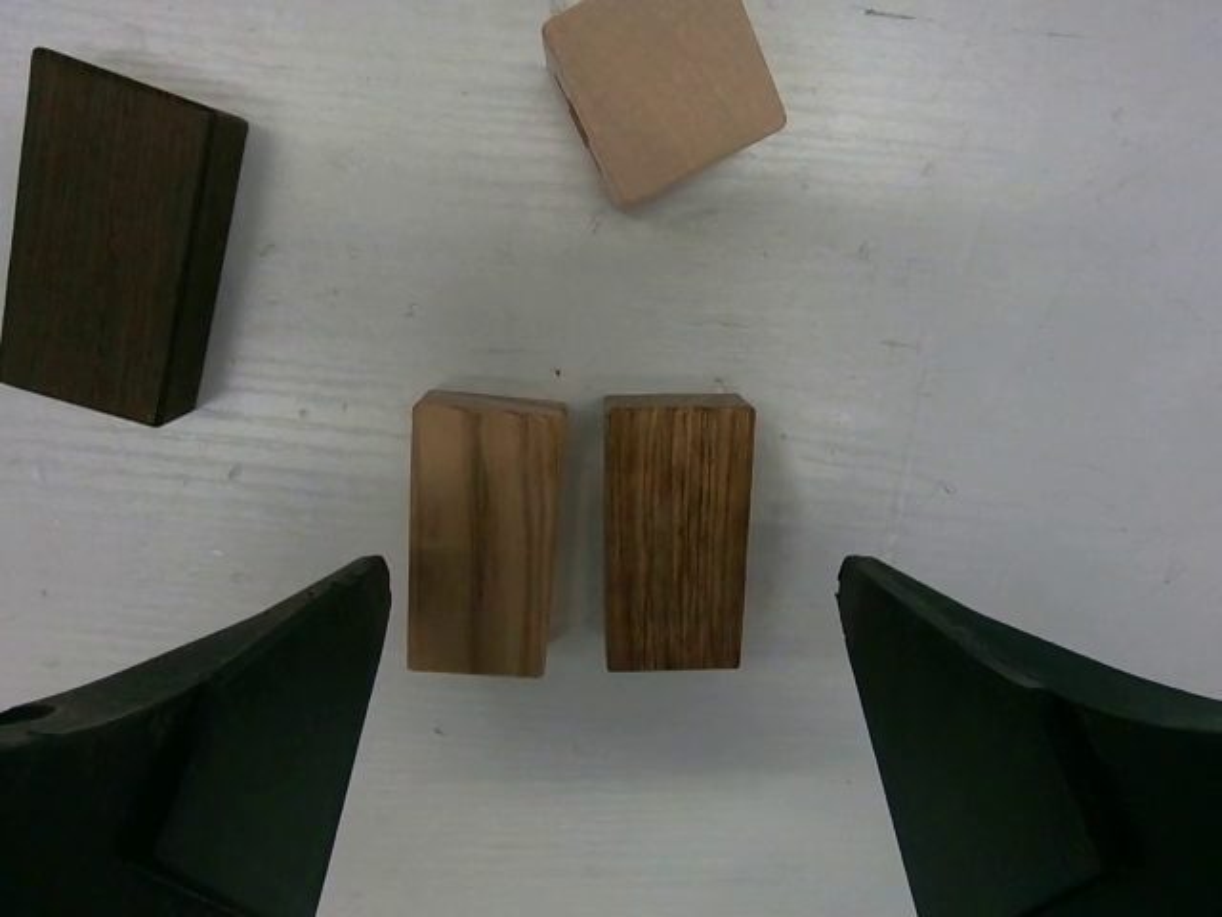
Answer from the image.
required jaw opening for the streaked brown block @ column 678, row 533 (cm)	2.9
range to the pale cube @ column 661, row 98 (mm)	116
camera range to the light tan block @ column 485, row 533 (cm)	15.0
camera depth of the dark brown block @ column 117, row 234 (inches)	5.1
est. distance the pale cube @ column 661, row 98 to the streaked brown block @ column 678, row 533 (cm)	8.0
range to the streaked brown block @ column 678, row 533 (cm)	15.3
